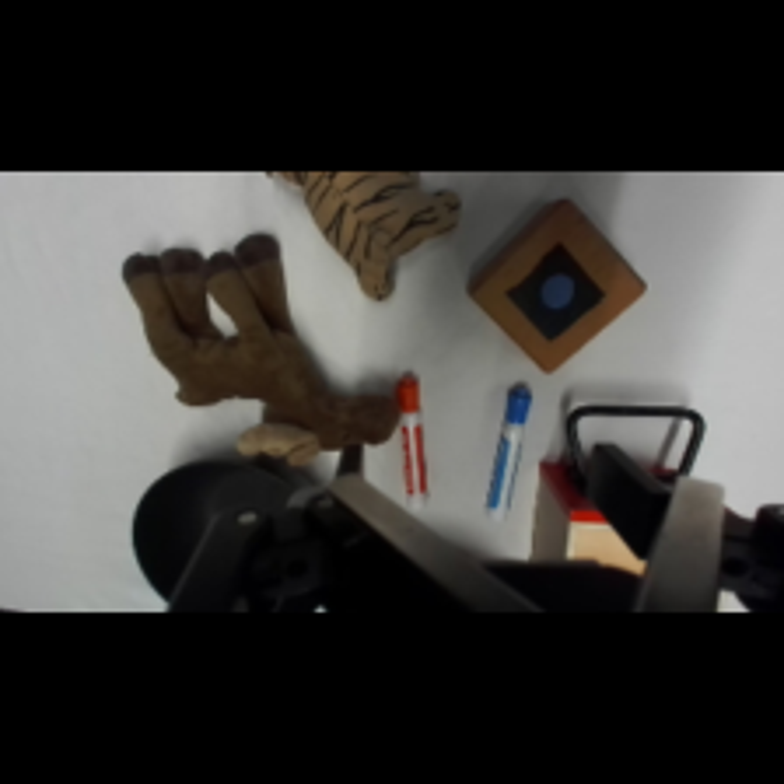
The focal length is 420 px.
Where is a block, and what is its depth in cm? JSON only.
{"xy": [558, 281], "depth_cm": 29.6}
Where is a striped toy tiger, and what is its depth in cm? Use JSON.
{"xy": [372, 218], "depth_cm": 25.5}
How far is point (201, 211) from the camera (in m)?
0.34
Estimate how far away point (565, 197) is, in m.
0.31
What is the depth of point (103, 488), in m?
0.43
